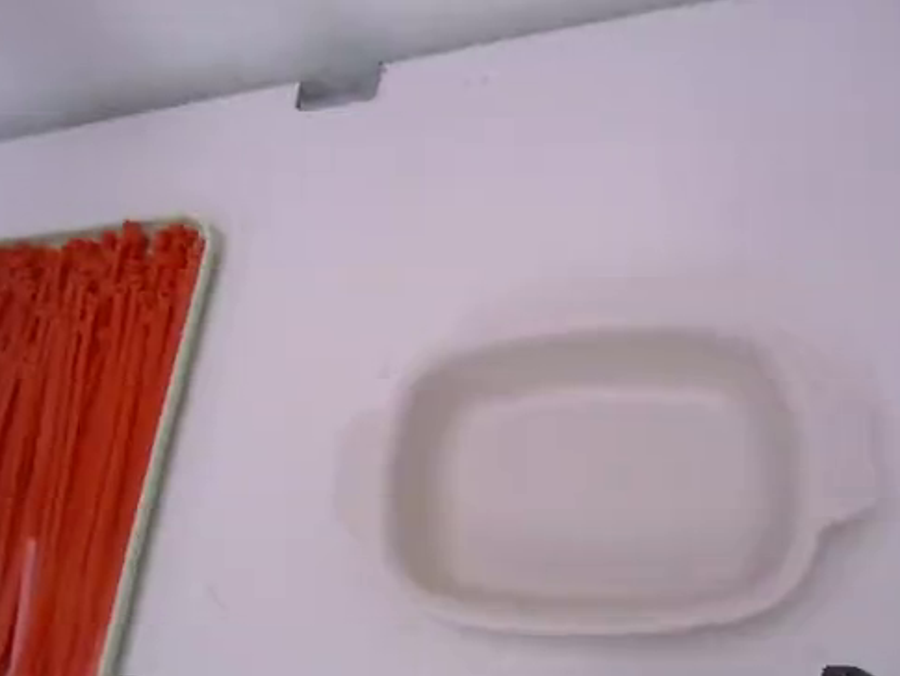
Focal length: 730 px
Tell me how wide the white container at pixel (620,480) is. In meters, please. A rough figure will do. 0.14
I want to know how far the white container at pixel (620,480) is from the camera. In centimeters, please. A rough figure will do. 36
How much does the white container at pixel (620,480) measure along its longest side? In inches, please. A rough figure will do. 9
